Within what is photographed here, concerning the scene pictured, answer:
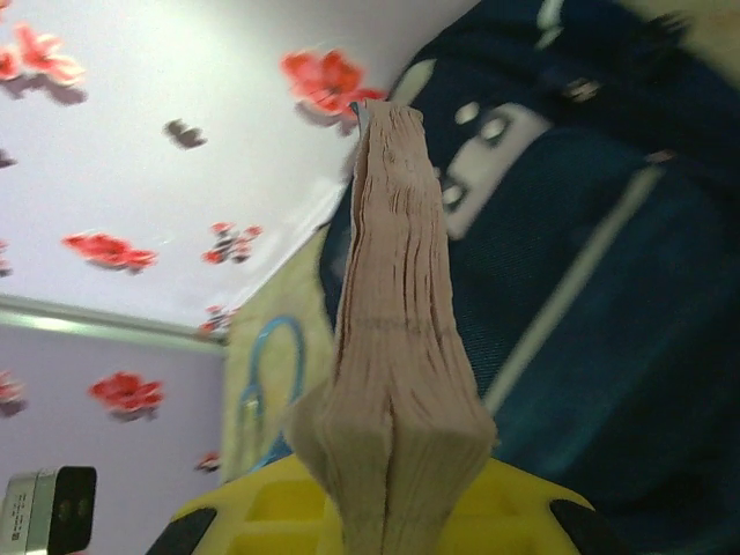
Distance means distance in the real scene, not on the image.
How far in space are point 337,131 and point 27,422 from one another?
64.8 cm

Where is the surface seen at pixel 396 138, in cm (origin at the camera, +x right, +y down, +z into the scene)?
(0.5, -3.2, 10.3)

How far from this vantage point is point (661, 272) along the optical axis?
0.713ft

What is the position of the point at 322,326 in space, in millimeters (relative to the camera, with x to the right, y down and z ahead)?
(-67, 63, 587)

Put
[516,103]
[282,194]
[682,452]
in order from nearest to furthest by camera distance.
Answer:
[682,452]
[516,103]
[282,194]

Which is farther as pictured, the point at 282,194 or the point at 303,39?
the point at 282,194

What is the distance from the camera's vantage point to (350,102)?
19.28 inches

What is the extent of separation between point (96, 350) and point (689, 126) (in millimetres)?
883

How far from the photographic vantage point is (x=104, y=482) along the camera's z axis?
2.314ft

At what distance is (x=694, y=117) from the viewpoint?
240 mm

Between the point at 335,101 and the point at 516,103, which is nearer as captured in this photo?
the point at 516,103

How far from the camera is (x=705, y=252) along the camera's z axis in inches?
8.13

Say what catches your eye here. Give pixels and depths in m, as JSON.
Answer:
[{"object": "thick book", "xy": [399, 323], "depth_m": 0.070}]

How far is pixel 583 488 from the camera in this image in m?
0.237

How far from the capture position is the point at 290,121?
0.502m

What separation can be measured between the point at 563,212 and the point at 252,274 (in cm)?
57.4

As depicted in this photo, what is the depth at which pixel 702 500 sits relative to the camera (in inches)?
7.65

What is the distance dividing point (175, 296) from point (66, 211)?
241 millimetres
